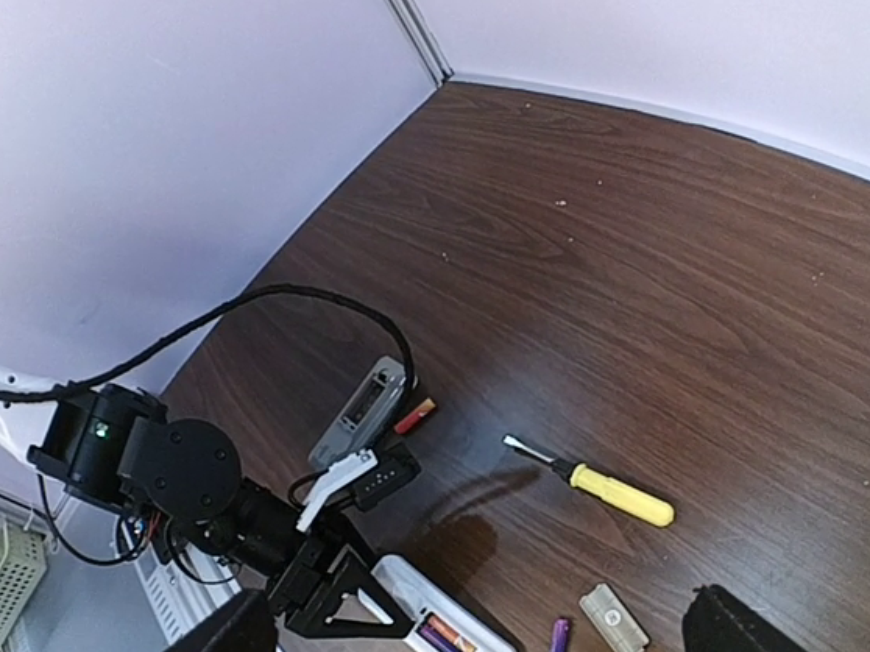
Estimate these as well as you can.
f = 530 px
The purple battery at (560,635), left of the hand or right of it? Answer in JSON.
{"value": "right"}
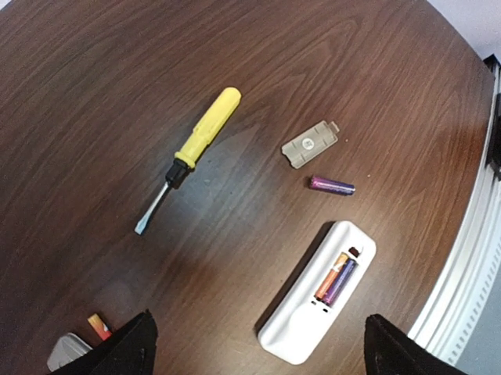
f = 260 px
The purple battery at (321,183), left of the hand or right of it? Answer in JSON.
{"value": "right"}
